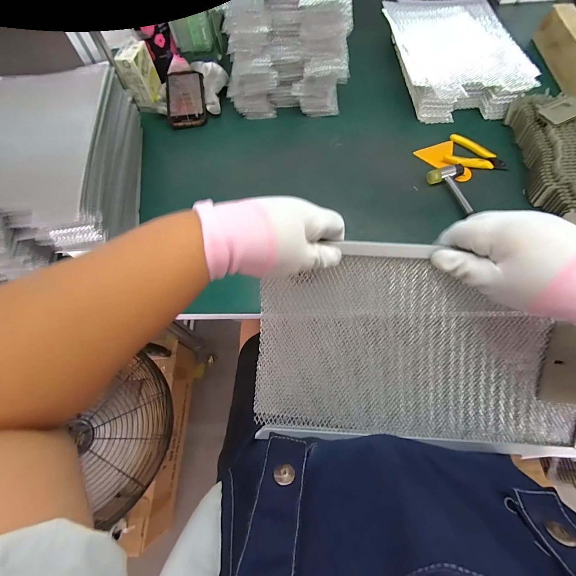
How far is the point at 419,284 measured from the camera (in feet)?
0.92

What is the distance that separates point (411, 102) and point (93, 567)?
0.81 m

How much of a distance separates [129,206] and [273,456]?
1.584ft

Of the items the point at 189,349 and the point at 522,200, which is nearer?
the point at 522,200

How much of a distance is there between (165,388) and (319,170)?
2.314ft

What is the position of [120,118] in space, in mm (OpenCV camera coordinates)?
(-304, -307, 513)

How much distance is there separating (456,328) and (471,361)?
0.04m

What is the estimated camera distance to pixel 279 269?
23.0 centimetres

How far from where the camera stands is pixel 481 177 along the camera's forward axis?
1.720 feet

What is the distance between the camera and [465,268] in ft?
0.80

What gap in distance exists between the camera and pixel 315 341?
1.046 feet

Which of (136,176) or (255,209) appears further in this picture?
(136,176)

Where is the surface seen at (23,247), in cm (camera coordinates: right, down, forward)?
(-41.3, -6.4, 44.2)

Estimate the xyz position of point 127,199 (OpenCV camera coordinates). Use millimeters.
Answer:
(-282, -156, 496)

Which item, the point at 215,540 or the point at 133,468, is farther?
the point at 133,468

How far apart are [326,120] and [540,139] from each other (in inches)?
15.55

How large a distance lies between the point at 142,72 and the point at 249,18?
0.26 meters

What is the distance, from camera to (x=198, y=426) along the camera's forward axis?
3.502ft

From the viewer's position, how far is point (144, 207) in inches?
20.83

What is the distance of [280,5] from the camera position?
0.48 meters

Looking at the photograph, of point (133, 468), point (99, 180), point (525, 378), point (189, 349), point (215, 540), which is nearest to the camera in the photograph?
point (215, 540)

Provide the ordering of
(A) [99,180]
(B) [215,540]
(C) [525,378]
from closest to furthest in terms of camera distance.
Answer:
(B) [215,540] < (C) [525,378] < (A) [99,180]

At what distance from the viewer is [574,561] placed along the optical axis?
0.15 m
